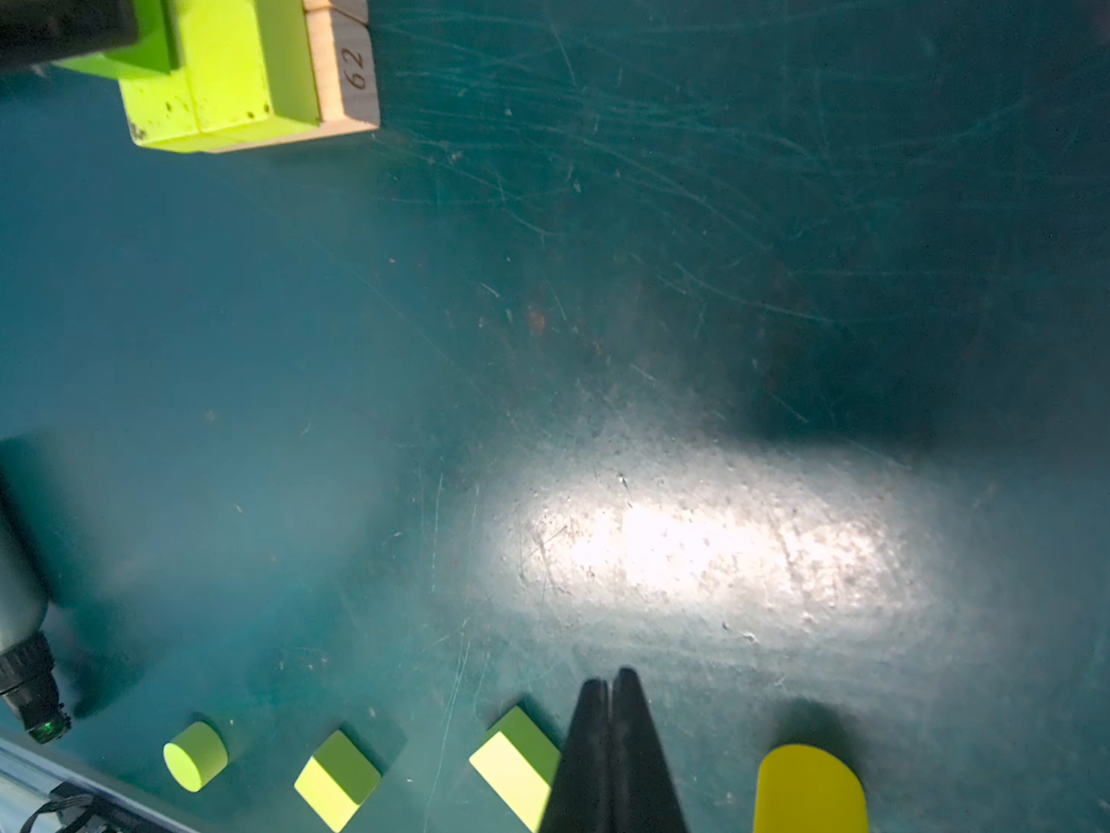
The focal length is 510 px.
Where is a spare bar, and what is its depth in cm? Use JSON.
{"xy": [512, 768], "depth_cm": 18.3}
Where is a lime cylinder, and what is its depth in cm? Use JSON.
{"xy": [193, 755], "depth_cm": 27.7}
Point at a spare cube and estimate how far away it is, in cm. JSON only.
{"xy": [338, 779], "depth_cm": 22.7}
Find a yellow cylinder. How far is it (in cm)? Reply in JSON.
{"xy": [811, 819], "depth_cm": 13.2}
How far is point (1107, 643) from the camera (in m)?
0.115
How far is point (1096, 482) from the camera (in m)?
0.108
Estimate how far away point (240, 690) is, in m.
0.267
